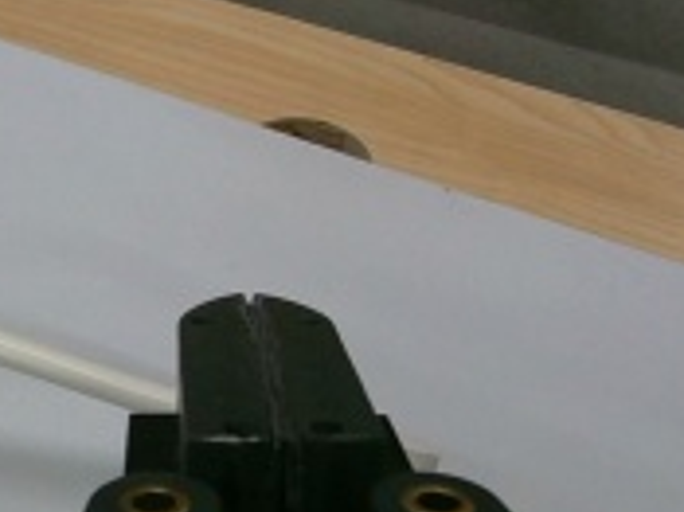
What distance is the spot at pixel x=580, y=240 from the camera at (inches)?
10.9 inches

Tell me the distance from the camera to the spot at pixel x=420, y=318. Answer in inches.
9.6 inches

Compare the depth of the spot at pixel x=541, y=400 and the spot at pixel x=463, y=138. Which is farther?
the spot at pixel x=463, y=138

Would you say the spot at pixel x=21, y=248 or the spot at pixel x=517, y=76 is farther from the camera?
the spot at pixel x=517, y=76

